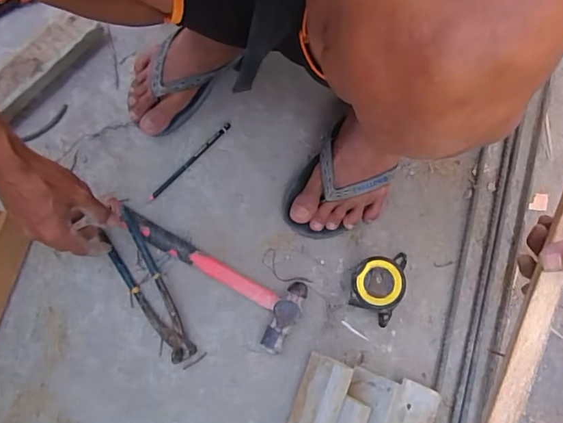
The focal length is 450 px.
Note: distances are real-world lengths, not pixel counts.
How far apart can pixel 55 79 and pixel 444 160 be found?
1.930 ft

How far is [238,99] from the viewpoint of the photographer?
68.6 centimetres

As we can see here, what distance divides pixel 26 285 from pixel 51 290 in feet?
0.122

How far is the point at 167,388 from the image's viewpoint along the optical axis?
0.596 meters

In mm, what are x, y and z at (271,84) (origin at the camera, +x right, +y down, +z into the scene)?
(-15, -195, 701)

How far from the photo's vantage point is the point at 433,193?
63.5 cm

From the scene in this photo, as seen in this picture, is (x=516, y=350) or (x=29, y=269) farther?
(x=29, y=269)

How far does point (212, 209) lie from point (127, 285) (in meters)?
0.153

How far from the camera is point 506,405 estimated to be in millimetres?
328

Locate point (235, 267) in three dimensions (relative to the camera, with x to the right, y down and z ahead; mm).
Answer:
(-64, 77, 636)

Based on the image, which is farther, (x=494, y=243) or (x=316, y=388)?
(x=494, y=243)

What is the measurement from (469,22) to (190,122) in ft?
1.811

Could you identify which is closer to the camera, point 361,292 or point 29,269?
point 361,292

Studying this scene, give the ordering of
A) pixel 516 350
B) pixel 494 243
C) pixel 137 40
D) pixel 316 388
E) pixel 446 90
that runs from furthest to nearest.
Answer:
pixel 137 40 → pixel 494 243 → pixel 316 388 → pixel 516 350 → pixel 446 90

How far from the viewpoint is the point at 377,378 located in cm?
54.5

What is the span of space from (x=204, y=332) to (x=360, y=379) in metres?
0.212

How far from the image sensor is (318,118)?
0.677m

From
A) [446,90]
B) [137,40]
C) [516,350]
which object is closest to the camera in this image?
[446,90]

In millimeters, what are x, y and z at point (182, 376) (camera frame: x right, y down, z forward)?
(-129, 215, 599)

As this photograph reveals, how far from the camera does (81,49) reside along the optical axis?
69.4cm

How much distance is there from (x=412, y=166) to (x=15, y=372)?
60.0 cm

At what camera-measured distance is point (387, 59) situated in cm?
20.0

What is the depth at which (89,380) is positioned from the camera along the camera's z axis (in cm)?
59.9
